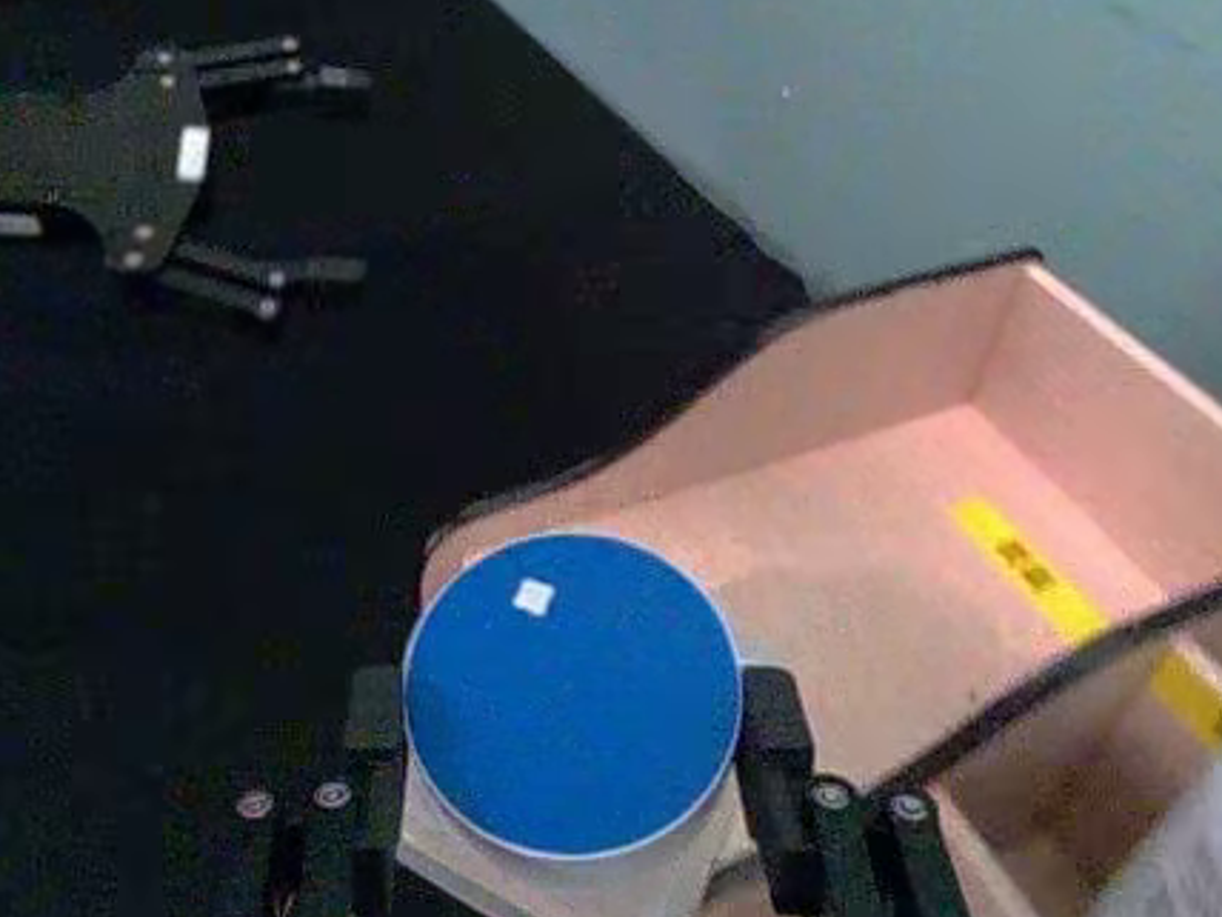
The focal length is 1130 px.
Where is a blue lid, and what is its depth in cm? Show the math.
Position in the image: (575, 704)
Opposite edges: (404, 697), (740, 697)
Size in pixels = 740 - 404 = 336 px
True size ≈ 4.6 cm
Depth = focal length * true size / size in pixels = 1130 * 4.6 / 336 = 15.5 cm
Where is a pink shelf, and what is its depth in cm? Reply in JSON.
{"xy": [900, 441], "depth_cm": 33.9}
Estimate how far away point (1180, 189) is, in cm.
35.5
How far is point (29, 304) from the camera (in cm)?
50.9
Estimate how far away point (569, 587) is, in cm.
16.1
